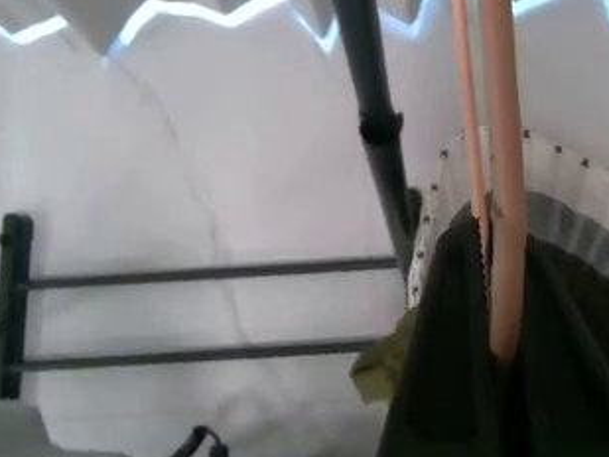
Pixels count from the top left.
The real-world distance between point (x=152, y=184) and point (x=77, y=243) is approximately 6.8 inches.
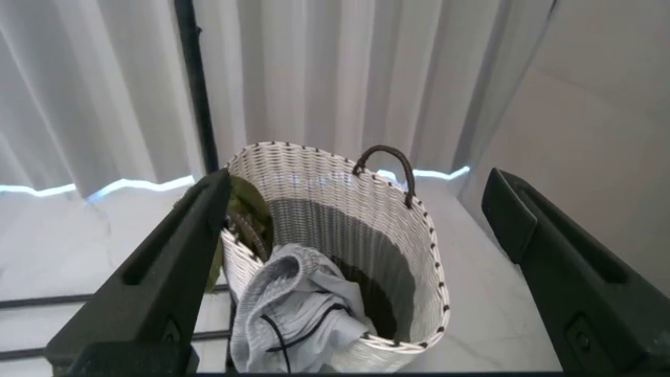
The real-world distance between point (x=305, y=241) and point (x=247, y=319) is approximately 19.5 inches.
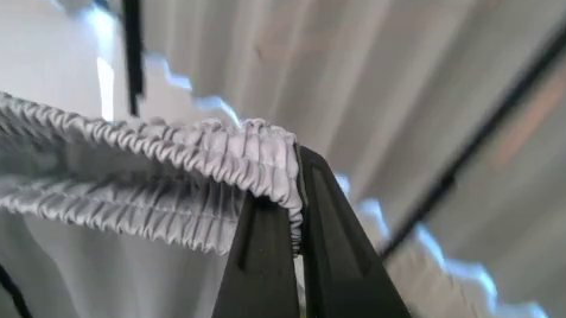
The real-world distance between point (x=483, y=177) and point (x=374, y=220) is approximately 16.9 inches.
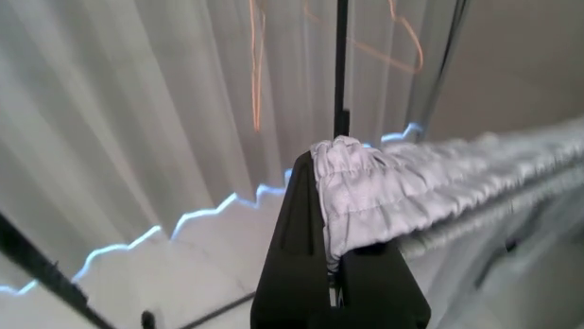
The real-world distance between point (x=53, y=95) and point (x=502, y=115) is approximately 68.1 inches.
